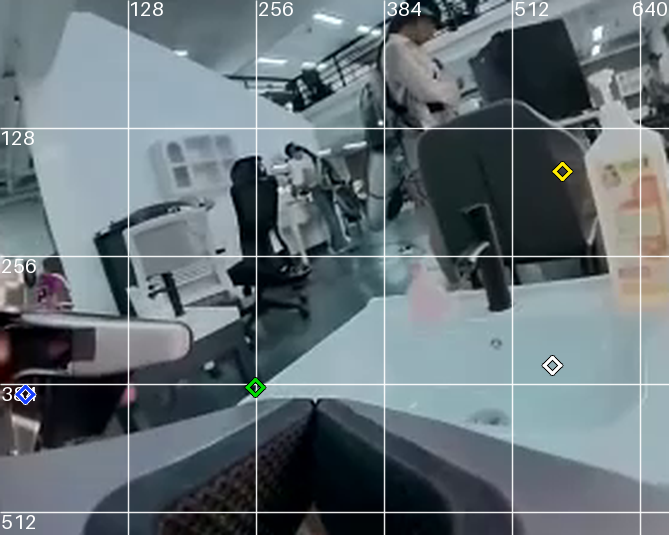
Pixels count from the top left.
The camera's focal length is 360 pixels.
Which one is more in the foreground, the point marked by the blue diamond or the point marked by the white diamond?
point marked by the blue diamond
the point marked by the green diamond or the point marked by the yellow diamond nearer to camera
point marked by the yellow diamond
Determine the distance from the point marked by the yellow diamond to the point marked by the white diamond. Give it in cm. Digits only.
54.2
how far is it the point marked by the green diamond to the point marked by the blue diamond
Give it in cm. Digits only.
105.6
